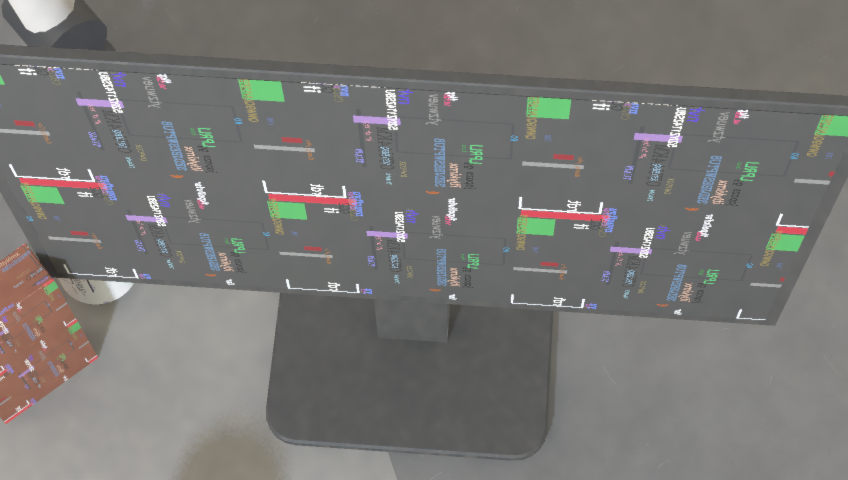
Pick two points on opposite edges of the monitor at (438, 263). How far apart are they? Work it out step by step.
Real size ≈ 53.2 cm
Edges: (27, 238), (794, 285)
Size in pixels = √((794 − 27)² + (285 − 238)²) = 768 px
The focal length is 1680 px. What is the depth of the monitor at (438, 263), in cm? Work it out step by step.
Depth = focal length × real size / size in pixels = 1680 × 53.2 / 768 = 116.4 cm
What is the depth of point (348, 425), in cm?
130.4
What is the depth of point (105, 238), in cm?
116.6
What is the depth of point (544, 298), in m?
1.204
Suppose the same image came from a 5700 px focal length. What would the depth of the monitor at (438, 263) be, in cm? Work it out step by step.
Depth = focal length × real size / size in pixels = 5700 × 53.2 / 768 = 394.8 cm
